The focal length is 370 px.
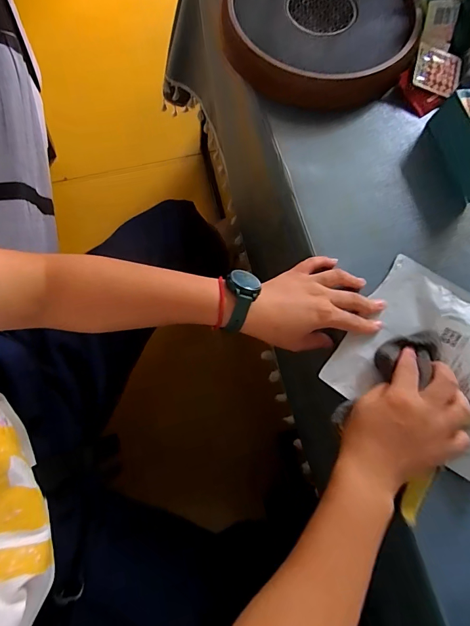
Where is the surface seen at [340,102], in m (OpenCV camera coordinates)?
(0.138, -0.283, 0.489)

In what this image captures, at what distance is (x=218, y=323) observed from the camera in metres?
0.374

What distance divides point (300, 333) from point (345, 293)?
2.69 inches

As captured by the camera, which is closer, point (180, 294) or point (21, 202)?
point (180, 294)

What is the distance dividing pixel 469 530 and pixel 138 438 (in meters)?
0.627

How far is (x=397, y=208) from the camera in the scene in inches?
18.82

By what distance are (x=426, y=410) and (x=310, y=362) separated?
14.28 inches

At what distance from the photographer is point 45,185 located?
2.431 feet

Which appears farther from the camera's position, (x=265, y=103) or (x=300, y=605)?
(x=265, y=103)

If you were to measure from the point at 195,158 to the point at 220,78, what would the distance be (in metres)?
0.412

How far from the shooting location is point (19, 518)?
0.952 feet

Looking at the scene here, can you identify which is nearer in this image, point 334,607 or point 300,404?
point 334,607

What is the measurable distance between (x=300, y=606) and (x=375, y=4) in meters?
0.683

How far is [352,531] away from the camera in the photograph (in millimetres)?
325

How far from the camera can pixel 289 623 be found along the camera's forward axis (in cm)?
29.9

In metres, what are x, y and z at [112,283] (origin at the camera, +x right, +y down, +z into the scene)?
(-0.121, -0.030, 0.349)

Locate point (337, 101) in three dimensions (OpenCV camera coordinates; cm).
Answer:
(13.4, -28.4, 48.7)

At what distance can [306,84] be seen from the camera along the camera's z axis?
47.0 centimetres

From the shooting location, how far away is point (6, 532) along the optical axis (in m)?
0.284

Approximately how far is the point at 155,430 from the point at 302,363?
0.392 m

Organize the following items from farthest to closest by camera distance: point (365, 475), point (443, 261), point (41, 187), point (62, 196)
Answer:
1. point (62, 196)
2. point (41, 187)
3. point (443, 261)
4. point (365, 475)

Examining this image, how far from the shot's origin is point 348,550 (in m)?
0.318

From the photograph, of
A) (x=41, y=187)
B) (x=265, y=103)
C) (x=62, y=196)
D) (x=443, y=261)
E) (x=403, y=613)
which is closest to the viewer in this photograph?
(x=443, y=261)
